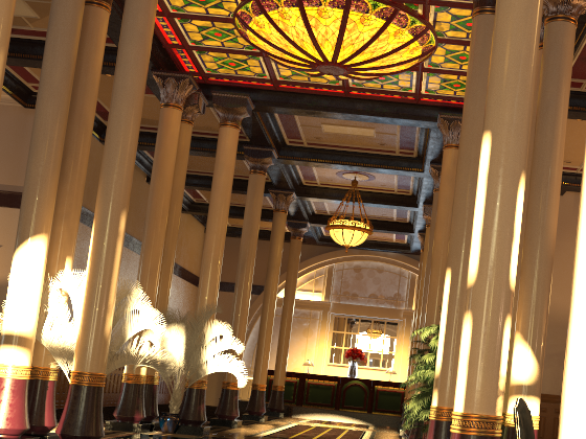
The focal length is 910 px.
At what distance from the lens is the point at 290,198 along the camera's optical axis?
23.6m

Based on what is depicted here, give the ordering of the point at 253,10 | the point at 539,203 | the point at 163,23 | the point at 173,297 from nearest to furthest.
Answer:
the point at 539,203 → the point at 253,10 → the point at 163,23 → the point at 173,297

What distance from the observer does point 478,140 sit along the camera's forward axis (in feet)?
32.9

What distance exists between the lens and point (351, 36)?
41.5ft

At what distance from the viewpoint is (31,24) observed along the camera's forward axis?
49.8 ft

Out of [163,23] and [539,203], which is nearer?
[539,203]

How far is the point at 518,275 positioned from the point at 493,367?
4.52 meters

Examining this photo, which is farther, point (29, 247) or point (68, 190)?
point (68, 190)

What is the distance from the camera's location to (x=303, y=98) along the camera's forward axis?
16612 millimetres

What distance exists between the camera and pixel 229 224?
31.4 metres

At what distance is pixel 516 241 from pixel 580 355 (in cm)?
419

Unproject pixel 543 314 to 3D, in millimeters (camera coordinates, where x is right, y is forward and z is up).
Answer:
(2735, 9605, -1019)

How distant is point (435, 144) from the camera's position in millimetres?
17741

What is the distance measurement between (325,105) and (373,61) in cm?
348

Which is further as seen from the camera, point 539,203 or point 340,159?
point 340,159

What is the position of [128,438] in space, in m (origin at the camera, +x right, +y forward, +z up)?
(-2.31, 13.20, -3.17)

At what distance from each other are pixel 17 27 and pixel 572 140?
10.0m

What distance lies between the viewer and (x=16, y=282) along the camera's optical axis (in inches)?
404

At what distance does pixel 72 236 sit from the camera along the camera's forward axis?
1127 cm

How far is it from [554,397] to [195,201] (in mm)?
12974

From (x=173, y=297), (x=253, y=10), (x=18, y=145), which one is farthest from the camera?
(x=173, y=297)

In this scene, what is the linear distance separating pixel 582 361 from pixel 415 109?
14308 millimetres

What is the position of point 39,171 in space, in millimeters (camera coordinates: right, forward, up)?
(-2765, 10482, 498)
